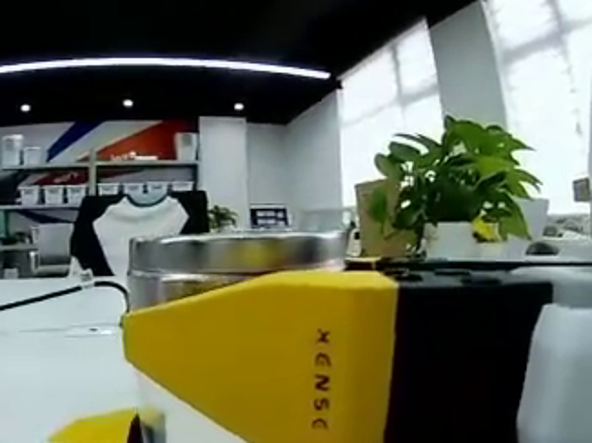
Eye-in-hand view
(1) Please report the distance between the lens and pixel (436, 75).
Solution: 2.879 metres from the camera.
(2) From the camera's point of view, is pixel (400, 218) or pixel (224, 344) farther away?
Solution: The farther one is pixel (400, 218).
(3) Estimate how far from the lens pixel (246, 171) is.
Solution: 5.441 metres, roughly.
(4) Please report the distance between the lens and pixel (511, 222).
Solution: Maybe 0.784 metres.
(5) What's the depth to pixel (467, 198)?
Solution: About 0.737 metres.
